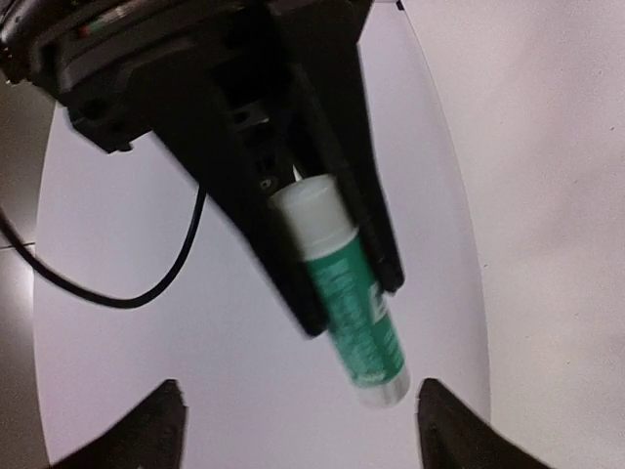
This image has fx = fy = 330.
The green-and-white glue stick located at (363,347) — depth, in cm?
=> Roughly 8.4 cm from the viewpoint.
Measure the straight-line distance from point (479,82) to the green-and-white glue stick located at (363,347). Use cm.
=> The distance is about 46.8 cm.
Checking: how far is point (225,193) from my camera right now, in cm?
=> Roughly 7.0 cm.
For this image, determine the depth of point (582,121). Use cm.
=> It's 22.3 cm away.
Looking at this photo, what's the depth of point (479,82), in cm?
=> Estimated at 40.4 cm.
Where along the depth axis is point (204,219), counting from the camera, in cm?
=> Around 57.6 cm.
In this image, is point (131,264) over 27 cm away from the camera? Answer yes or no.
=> Yes.
